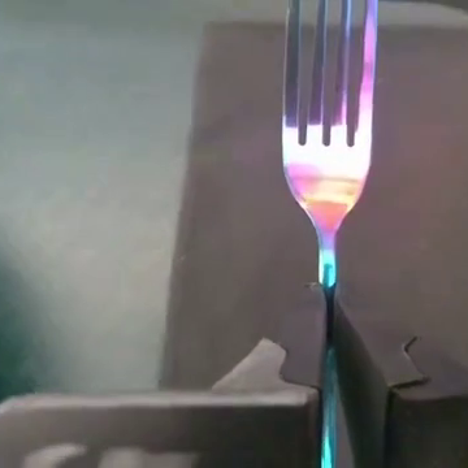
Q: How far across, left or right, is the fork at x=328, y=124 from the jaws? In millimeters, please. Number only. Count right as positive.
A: -2
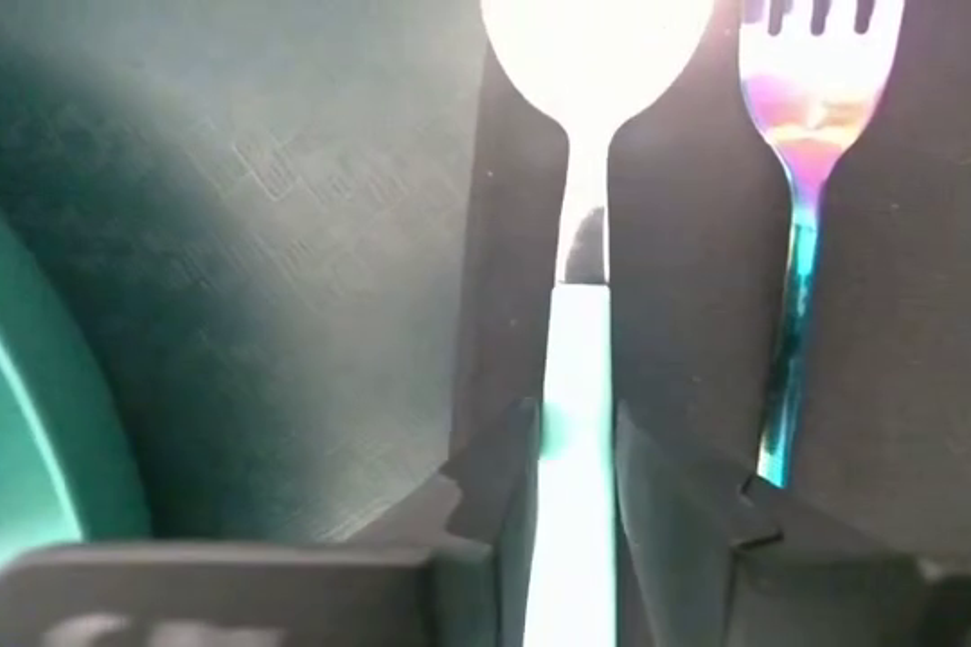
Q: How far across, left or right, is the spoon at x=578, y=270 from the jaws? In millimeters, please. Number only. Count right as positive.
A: -1
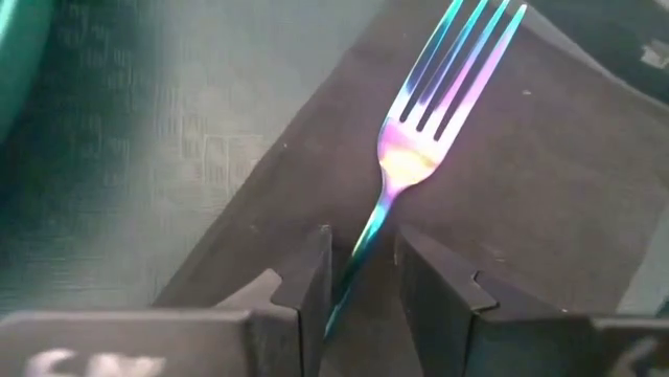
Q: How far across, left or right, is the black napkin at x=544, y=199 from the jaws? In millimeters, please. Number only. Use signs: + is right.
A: 59
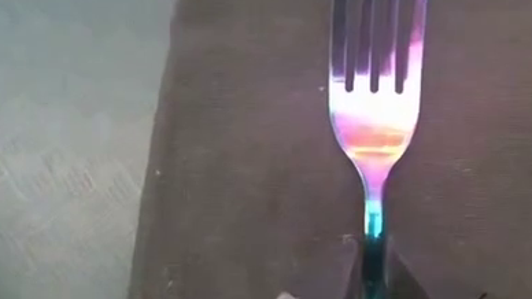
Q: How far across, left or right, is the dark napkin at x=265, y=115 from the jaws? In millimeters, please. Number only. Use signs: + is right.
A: -28
